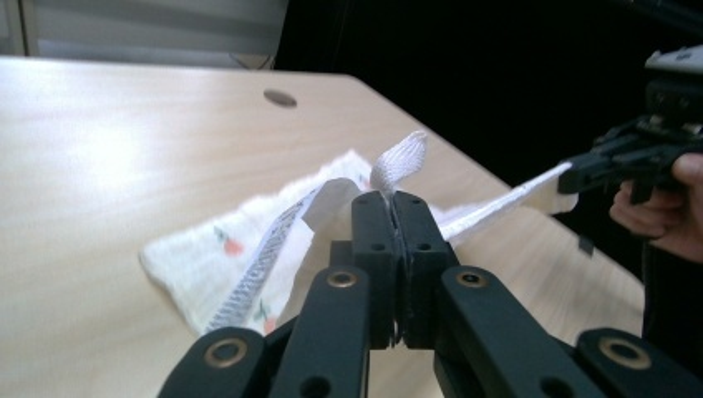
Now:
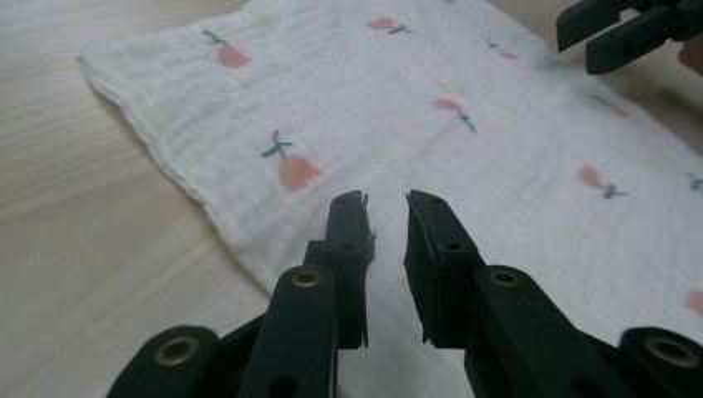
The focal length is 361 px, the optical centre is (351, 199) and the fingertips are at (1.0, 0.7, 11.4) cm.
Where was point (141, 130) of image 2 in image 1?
[181, 306]
